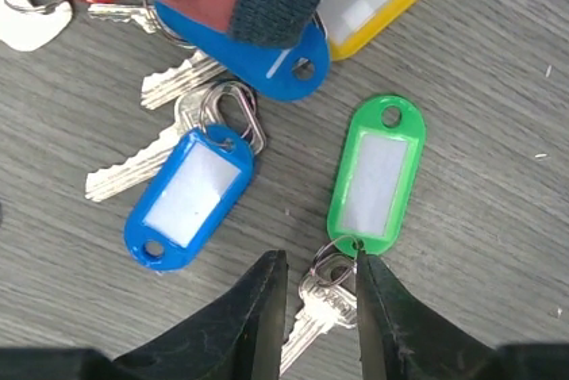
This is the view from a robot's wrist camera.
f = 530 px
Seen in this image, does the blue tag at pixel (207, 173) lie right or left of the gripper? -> left
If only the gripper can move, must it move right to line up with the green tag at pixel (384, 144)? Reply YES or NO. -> YES
